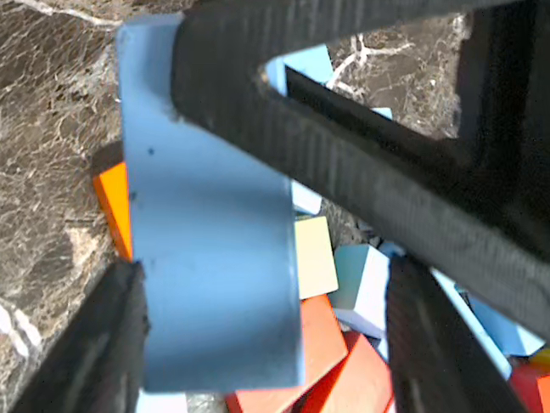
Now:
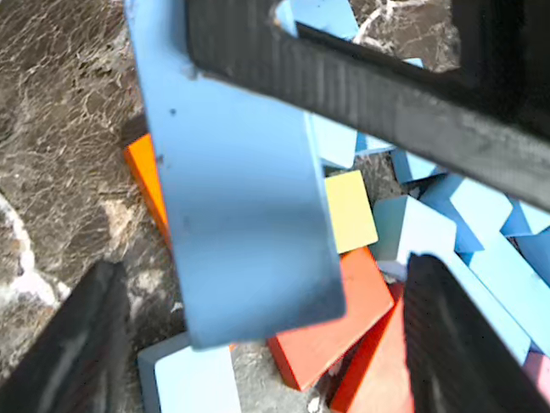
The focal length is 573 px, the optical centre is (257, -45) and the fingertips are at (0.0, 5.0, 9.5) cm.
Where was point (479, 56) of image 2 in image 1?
[476, 137]
